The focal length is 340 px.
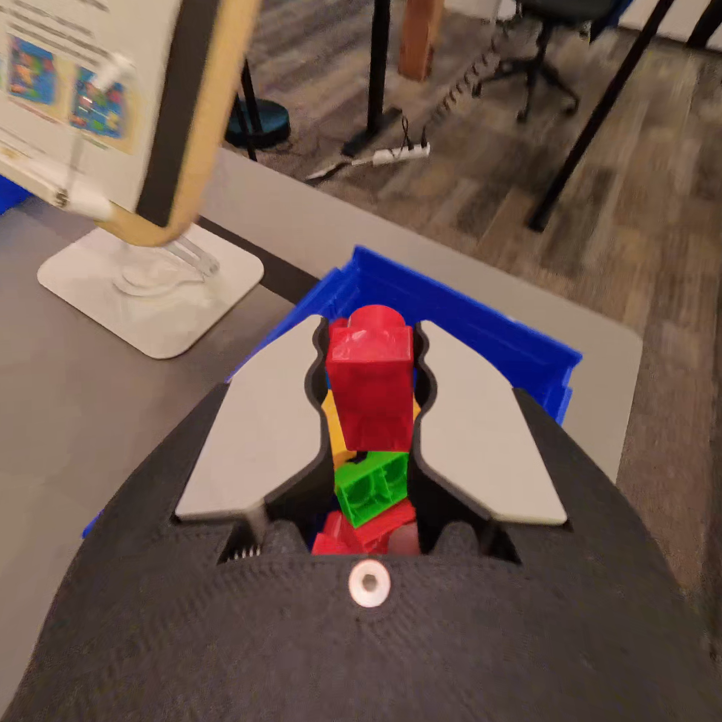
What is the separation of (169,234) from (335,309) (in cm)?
14.7

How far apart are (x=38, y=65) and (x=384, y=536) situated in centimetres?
39.5

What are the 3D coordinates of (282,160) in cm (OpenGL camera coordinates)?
(-40.6, 105.9, -175.7)

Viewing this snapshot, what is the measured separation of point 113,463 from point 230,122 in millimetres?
2058

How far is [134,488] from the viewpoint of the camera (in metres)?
0.070

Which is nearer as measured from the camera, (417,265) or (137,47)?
(137,47)

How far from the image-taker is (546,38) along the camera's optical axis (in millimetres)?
1821

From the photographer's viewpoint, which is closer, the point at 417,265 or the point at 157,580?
the point at 157,580

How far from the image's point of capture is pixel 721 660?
0.874 m

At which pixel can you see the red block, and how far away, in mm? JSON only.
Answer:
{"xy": [370, 385], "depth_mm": 133}

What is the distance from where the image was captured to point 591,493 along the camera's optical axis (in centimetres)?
6.7

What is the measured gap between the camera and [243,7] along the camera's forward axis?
0.575ft

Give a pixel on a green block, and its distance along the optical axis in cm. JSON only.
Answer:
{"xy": [370, 487], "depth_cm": 24.6}

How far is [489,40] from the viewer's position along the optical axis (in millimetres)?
2599

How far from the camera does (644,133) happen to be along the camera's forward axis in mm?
2033

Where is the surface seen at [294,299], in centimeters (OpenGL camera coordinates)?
(-7.8, 7.5, -40.6)

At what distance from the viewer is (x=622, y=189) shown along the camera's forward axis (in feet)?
5.738

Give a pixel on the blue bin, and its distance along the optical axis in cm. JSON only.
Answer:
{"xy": [469, 310], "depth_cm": 29.1}

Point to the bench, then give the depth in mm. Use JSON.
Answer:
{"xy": [71, 399], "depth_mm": 342}

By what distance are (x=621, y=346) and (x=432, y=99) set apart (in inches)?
95.47

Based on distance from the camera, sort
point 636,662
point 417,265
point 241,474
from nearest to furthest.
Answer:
point 636,662, point 241,474, point 417,265
